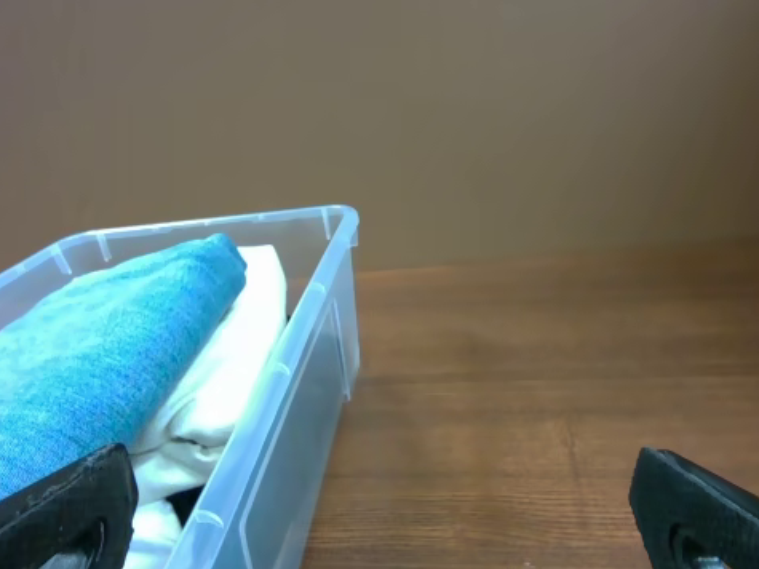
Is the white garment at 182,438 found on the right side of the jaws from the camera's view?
No

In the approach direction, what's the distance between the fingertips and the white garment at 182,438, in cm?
Around 11.8 cm

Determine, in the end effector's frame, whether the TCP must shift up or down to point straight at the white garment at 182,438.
Down

